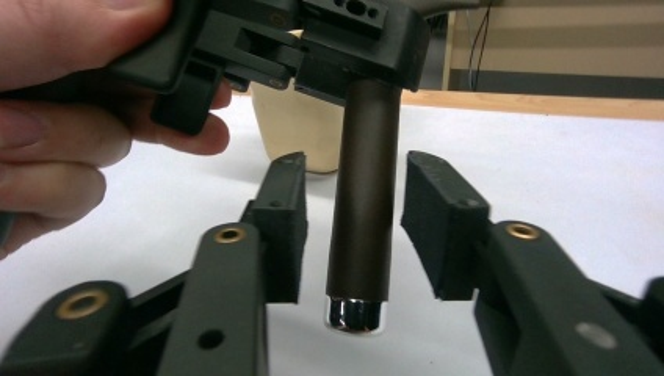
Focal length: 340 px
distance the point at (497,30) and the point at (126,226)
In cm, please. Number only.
154.7
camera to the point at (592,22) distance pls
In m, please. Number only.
1.263
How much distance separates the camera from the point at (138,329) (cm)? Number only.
6.2
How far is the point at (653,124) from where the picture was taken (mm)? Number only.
333
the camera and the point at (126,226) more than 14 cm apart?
Yes
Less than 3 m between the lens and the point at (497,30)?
Yes
